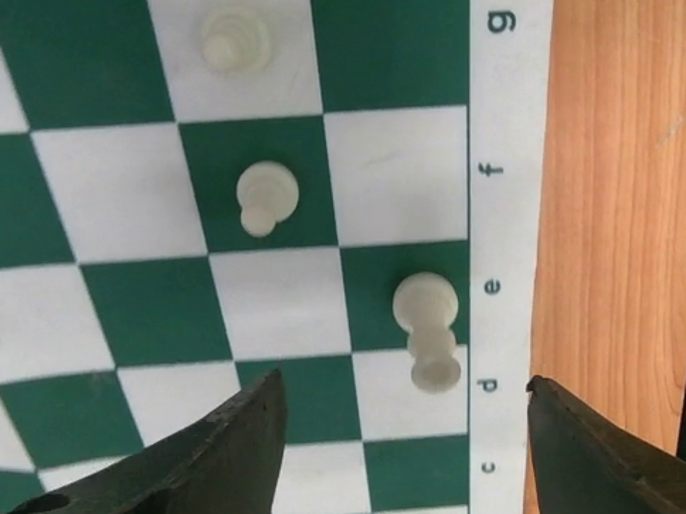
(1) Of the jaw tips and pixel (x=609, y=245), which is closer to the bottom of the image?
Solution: The jaw tips are closer to the bottom edge than pixel (x=609, y=245).
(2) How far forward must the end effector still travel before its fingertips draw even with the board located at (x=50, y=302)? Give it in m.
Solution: The board located at (x=50, y=302) is 0.033 metres ahead.
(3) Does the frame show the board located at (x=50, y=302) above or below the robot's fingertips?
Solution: The board located at (x=50, y=302) appears above the robot's fingertips in the frame.
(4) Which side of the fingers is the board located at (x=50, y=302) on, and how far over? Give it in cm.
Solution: My estimate is 10.4 centimetres to the left.
